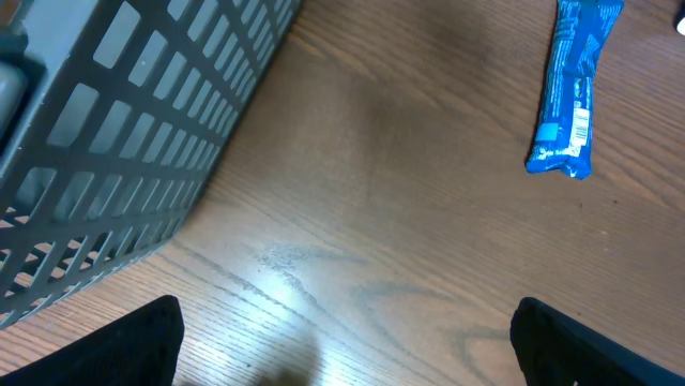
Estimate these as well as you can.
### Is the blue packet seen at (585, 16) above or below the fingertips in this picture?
In the picture, the blue packet seen at (585, 16) is above the fingertips.

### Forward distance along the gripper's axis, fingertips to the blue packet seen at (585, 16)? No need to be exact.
About 33 cm along the axis.

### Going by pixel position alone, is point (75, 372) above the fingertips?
No.

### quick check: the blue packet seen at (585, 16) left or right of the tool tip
For the blue packet seen at (585, 16), it's right.

